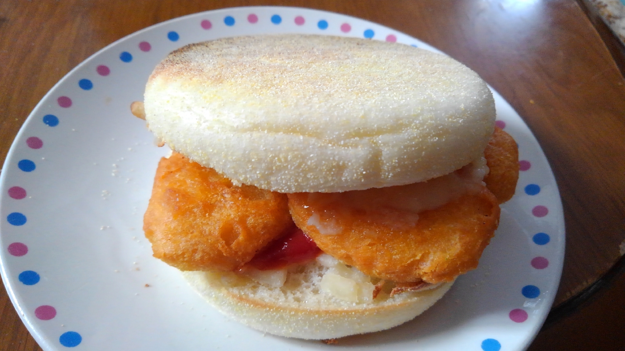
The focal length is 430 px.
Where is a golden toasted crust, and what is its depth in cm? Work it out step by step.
Position in the image: (319, 112)
Opposite edges: (144, 102), (492, 122)
Apparent size = √((492 − 144)² + (122 − 102)²) = 349 px
True size ≈ 8.4 cm
Distance from the camera = focal length × true size ÷ apparent size = 430 × 8.4 ÷ 349 = 10.3 cm
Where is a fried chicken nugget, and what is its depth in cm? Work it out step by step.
Position in the image: (403, 242)
Opposite edges: (294, 221), (489, 240)
Apparent size = √((489 − 294)² + (240 − 221)²) = 196 px
True size ≈ 5.5 cm
Distance from the camera = focal length × true size ÷ apparent size = 430 × 5.5 ÷ 196 = 12.1 cm
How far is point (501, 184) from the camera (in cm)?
14.0
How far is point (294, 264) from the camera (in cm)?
13.4
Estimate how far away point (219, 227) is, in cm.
12.4
